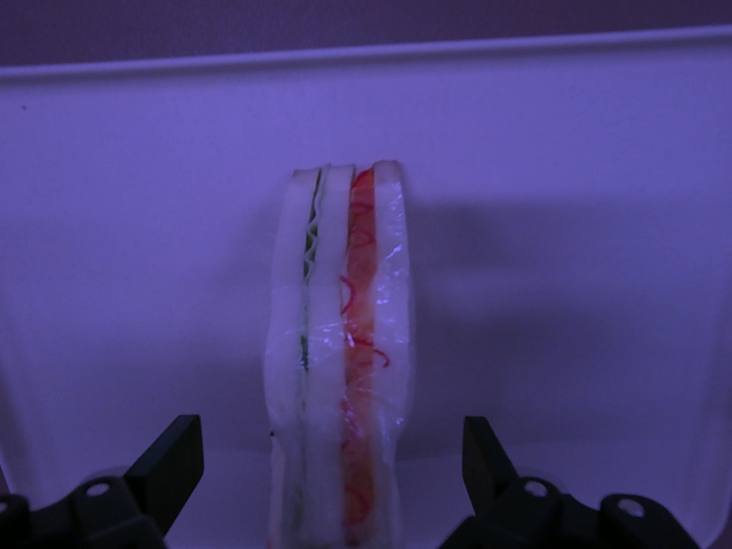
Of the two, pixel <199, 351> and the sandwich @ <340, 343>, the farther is pixel <199, 351>.
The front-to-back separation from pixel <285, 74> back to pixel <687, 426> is 4.5 centimetres.
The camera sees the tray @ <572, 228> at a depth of 19.8 centimetres.
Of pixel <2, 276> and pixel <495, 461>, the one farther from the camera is pixel <2, 276>.
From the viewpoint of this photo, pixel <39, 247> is 20.5 centimetres away.
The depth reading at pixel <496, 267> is 20.4 centimetres.
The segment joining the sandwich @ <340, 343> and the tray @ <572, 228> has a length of 12.3 centimetres.
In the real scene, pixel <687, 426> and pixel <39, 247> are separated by 33.1 centimetres, point to point.
